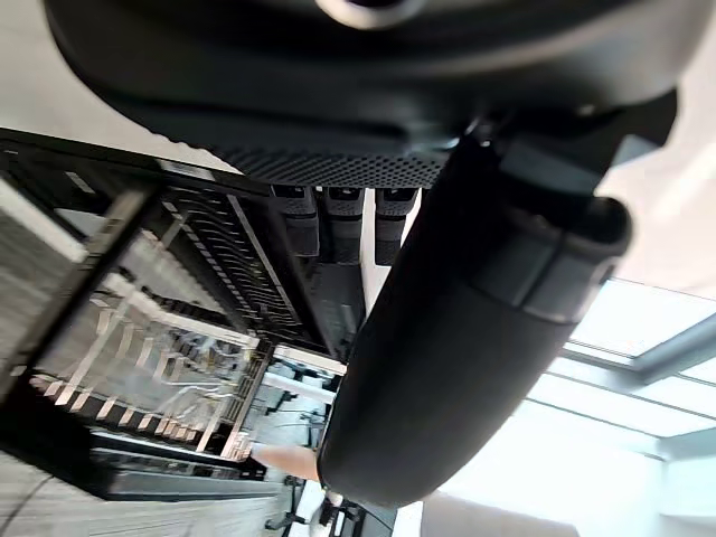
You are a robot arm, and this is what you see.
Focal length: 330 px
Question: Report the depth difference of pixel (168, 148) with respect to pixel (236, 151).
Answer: The gap is 11.0 inches.

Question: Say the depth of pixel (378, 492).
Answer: It's roughly 2.7 inches from the lens.

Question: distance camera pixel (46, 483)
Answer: I'd estimate 32.8 inches.

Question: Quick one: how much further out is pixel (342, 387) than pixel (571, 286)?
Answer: It's 0.9 inches deeper.

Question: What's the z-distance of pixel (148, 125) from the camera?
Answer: Pixel (148, 125) sits about 2.1 inches away.

